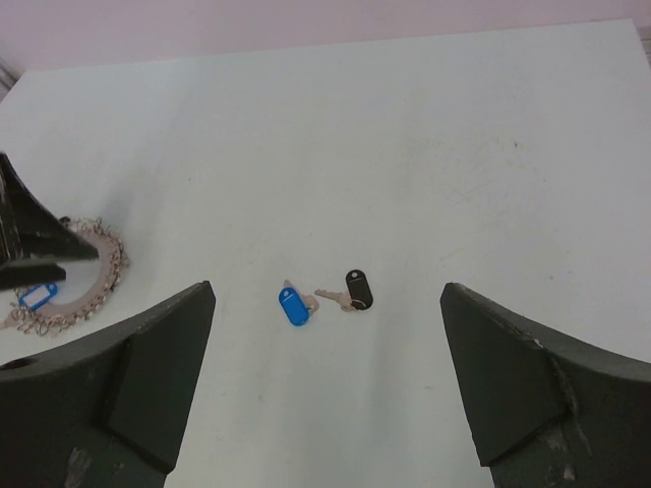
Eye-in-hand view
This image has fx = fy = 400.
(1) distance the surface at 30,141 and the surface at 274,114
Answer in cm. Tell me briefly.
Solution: From the surface at 30,141 to the surface at 274,114 it is 44.0 cm.
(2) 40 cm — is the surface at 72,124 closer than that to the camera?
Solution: no
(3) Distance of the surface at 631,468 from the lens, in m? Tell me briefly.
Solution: From the viewpoint of this photo, the surface at 631,468 is 0.061 m away.
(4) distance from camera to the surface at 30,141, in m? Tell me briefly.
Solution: In this image, the depth of the surface at 30,141 is roughly 0.672 m.
